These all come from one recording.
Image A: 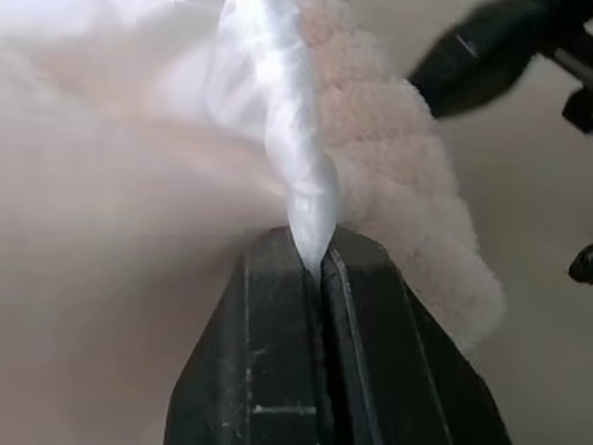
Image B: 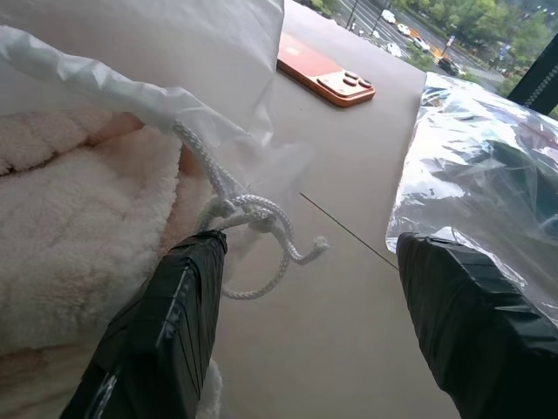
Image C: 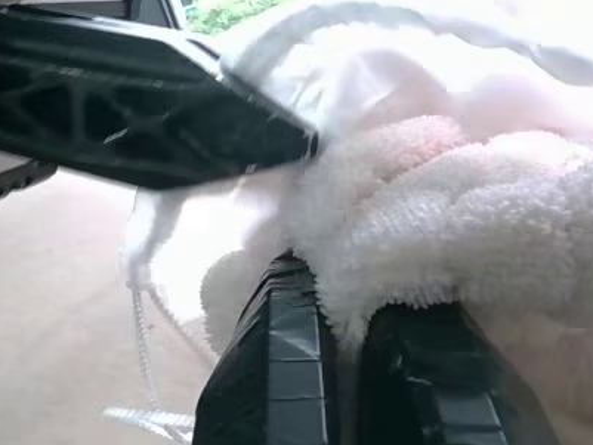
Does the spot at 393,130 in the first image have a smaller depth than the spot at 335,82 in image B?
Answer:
yes
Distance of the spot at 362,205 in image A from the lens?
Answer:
around 10.7 cm
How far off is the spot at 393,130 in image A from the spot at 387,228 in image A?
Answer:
around 1.9 cm
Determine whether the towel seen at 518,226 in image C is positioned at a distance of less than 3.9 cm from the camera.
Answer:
no
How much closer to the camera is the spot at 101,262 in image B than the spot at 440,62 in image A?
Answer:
10.5 cm
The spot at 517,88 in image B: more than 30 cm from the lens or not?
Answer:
yes
